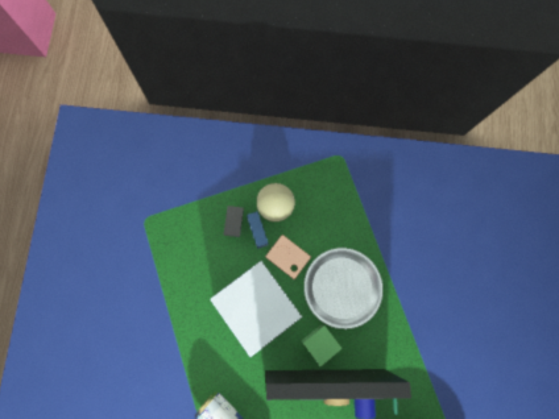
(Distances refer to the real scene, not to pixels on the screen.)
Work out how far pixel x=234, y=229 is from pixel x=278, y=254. Approximately 91 mm.
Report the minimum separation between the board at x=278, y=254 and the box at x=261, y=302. Approximately 15 mm.
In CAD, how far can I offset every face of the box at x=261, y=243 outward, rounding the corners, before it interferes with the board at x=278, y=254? Approximately 9 mm.
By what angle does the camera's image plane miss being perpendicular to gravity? Approximately 10°.
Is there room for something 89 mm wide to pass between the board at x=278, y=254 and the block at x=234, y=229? No.
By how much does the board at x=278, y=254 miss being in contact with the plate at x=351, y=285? Approximately 10 mm.
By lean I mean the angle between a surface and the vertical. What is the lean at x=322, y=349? Approximately 90°.
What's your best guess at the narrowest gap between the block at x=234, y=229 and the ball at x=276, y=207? Approximately 27 mm.
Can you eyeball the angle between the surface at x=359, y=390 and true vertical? Approximately 88°.
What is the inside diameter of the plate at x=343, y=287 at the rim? Approximately 128 mm.
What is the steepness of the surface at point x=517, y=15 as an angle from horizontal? Approximately 90°.
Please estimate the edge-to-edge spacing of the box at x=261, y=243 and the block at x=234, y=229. Approximately 9 mm.
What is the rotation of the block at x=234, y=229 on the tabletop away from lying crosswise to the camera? Approximately 83°.
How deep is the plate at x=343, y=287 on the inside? Approximately 13 mm.
